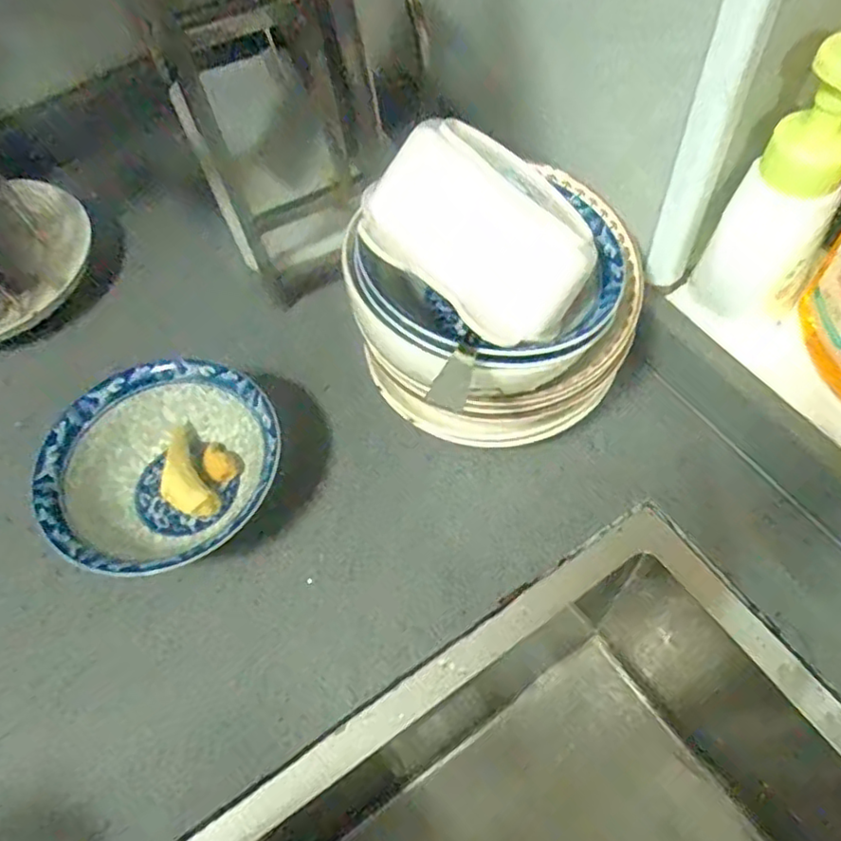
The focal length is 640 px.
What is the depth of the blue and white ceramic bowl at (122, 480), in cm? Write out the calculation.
Endpoints: (34, 466), (279, 466)
Physical size ≈ 16.7 cm
Size in the image = 279 - 34 = 245 px
Depth = focal length · physical size / size in the image = 640 · 16.7 / 245 = 43.6 cm
